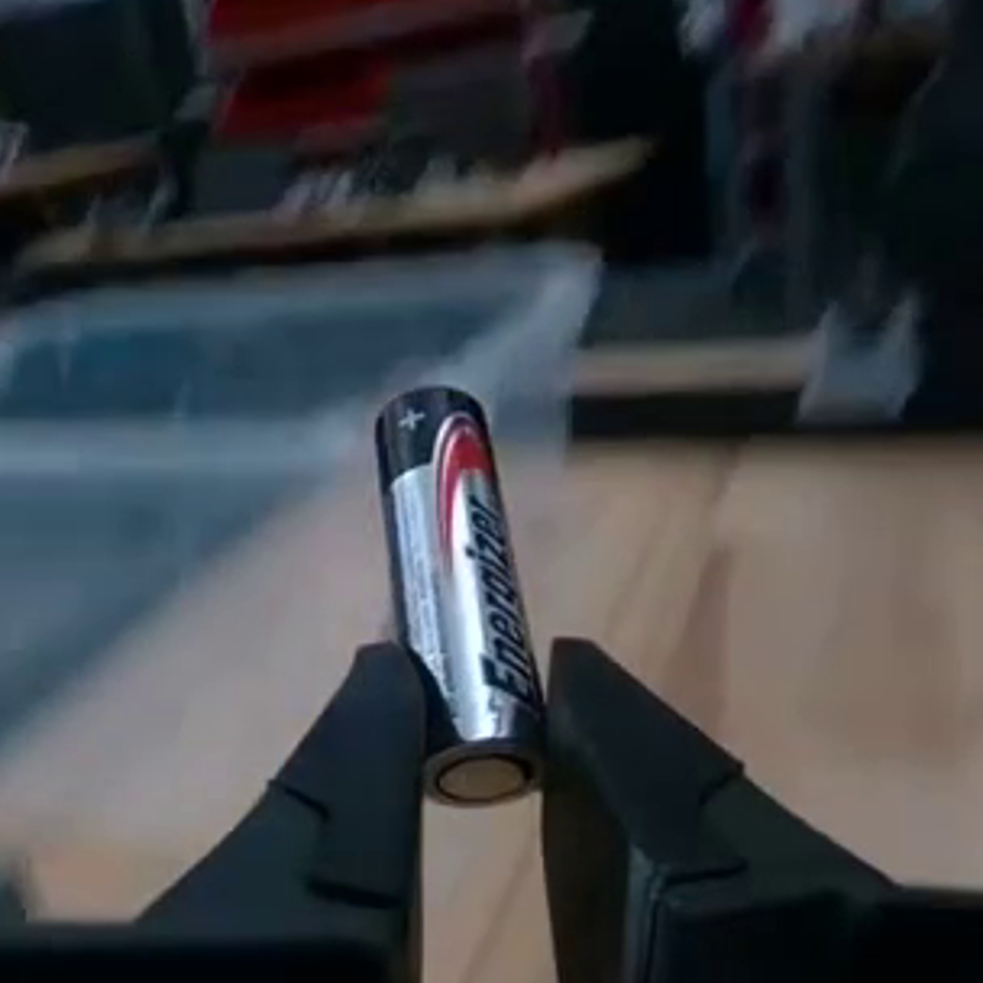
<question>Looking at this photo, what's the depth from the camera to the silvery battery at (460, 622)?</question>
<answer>10.0 cm.</answer>
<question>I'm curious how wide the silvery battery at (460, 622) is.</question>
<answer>1.2 cm.</answer>
